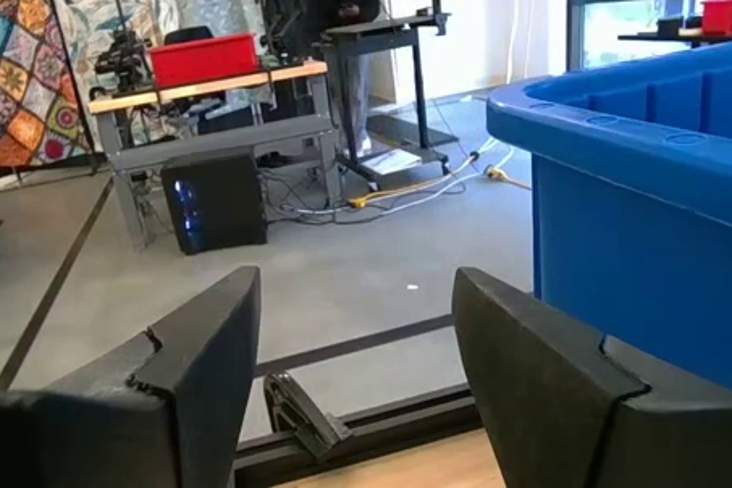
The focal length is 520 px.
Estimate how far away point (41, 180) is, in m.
4.99
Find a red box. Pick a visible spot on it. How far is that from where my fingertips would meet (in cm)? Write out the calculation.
Where the fingertips would meet: pixel (360, 294), depth ≈ 11.0 cm
Red box: pixel (215, 58), depth ≈ 269.8 cm
Forward = object depth - fingertip depth = 269.8 - 11.0 = 258.8 cm
Right of the fingertips ≈ -50.7 cm
Down from the fingertips ≈ -76.1 cm
Straight-line distance = √(forward² + right² + down²) = √(258.8² + (-50.7)² + (-76.1)²) = 274.5 cm
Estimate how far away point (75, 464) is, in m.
0.04
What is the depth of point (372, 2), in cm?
318.3
